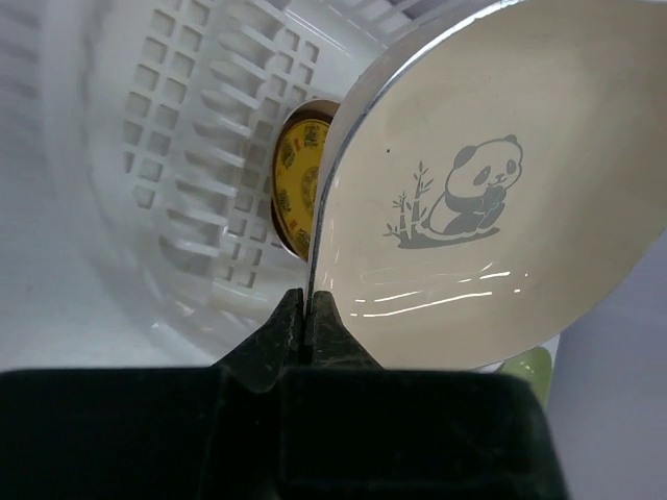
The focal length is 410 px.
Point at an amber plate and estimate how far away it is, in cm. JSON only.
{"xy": [297, 182], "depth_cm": 35.2}
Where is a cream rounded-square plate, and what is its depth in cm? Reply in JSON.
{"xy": [500, 188], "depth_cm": 16.2}
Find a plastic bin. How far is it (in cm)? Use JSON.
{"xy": [177, 156], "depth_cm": 32.6}
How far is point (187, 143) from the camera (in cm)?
32.8
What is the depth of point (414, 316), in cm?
19.1
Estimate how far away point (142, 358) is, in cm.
33.5
